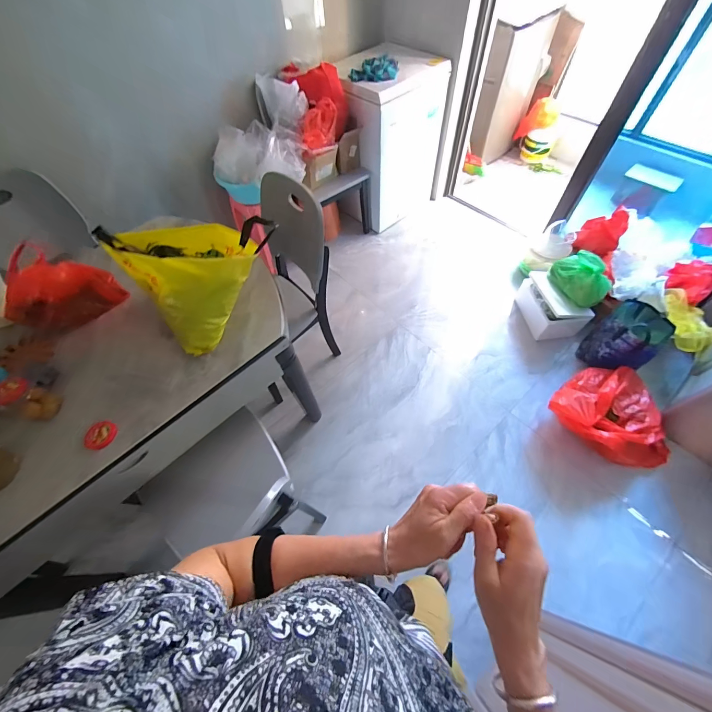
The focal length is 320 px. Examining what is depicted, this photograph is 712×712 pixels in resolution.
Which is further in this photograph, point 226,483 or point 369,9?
point 369,9

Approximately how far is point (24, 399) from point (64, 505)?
29.0 centimetres

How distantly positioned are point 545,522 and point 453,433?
489mm

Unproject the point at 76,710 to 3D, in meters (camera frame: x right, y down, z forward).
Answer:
(-0.130, 0.165, 0.146)

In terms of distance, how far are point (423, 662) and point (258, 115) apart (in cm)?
217.0

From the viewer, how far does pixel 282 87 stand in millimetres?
1536

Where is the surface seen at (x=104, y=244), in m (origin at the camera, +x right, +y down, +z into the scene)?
(-0.624, -0.278, 0.782)

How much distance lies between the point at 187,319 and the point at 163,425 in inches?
11.15

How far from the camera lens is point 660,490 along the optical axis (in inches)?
50.05

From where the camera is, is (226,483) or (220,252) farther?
(226,483)

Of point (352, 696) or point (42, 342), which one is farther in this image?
point (42, 342)

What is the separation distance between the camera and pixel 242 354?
916 mm

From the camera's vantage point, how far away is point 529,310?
1.713m

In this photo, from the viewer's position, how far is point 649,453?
127.9 cm

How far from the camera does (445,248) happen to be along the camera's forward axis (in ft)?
8.655

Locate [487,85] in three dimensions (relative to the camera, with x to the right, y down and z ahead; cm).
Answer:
(83.7, -172.6, 201.0)

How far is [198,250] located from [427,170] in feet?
5.999

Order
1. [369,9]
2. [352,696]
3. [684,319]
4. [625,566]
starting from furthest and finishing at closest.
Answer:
1. [369,9]
2. [684,319]
3. [625,566]
4. [352,696]

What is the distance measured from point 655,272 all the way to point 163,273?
2080 mm

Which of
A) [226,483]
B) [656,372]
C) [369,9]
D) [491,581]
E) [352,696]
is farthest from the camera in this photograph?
[369,9]

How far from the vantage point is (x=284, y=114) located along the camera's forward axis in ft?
5.213

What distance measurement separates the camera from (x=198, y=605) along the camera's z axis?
0.249 m

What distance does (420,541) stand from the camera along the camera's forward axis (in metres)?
0.314
